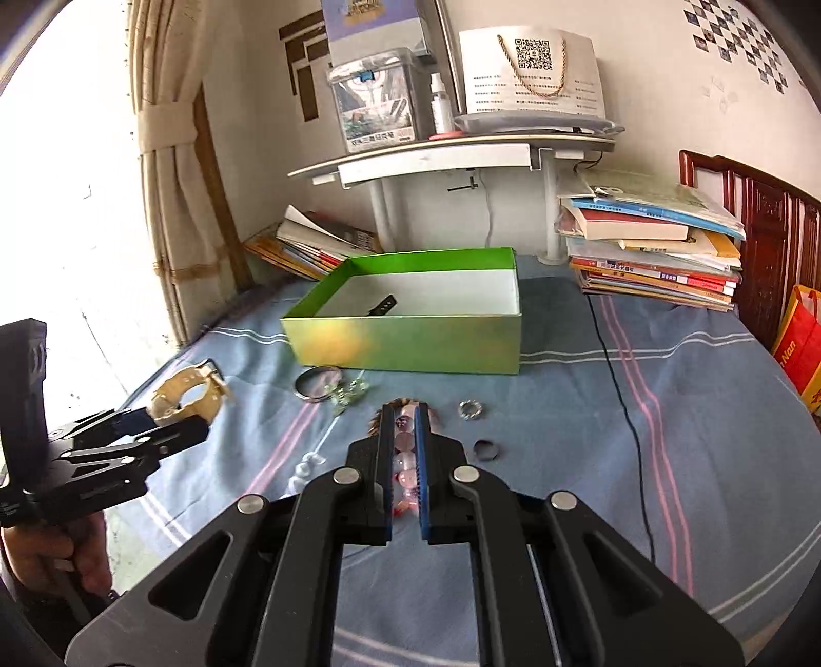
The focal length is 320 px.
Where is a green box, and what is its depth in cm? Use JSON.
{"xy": [410, 338], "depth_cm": 32.6}
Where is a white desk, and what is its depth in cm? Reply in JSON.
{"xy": [451, 154], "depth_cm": 32.5}
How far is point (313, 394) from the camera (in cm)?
35.0
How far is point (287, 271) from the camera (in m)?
0.71
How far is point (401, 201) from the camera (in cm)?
65.7
